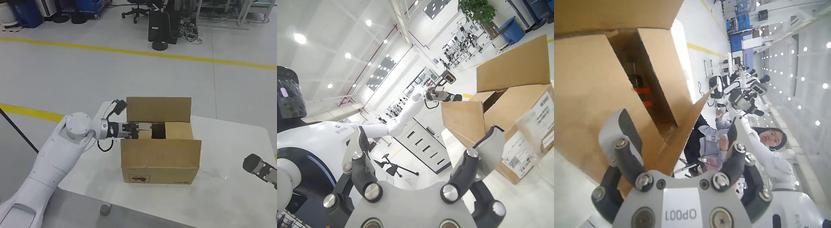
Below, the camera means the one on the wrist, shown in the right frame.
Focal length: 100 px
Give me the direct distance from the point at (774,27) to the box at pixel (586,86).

Looks like 873.8 cm.

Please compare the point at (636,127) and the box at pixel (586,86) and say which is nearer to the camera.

The nearer one is the box at pixel (586,86).

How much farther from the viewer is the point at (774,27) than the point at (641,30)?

It's 509.3 cm farther away.

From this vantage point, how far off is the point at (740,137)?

I'd say 9.3 cm.

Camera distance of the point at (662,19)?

Somewhere near 19.4 cm.

